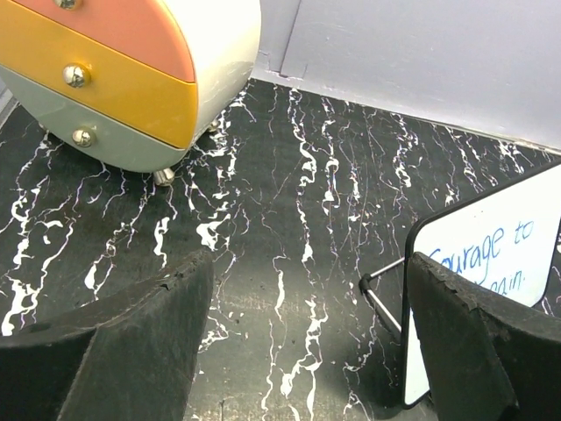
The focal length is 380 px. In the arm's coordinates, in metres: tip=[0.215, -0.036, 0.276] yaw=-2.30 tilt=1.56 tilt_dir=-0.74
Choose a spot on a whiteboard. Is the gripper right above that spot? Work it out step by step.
Whiteboard: pixel (490, 237)
Spot straight below the gripper: (217, 407)
Gap right in the picture ~ 0.228 m
Gap up in the picture ~ 0.139 m
Picture right, in the arm's axes = (cos(yaw), sin(yaw)) = (cos(-2.30), sin(-2.30)) = (-0.666, -0.746)
Picture up, in the arm's axes = (-sin(yaw), cos(yaw)) = (0.746, -0.666)
Move = gap right * picture right + gap up * picture up = 0.228 * (-0.666, -0.746) + 0.139 * (0.746, -0.666) = (-0.048, -0.263) m
Goal = tip + move = (0.215, -0.036) + (-0.048, -0.263) = (0.167, -0.299) m
Distance to move = sqrt((-0.048)**2 + (-0.263)**2) = 0.267 m
Lined up (within 0.02 m)? 0.267 >= 0.02, so no
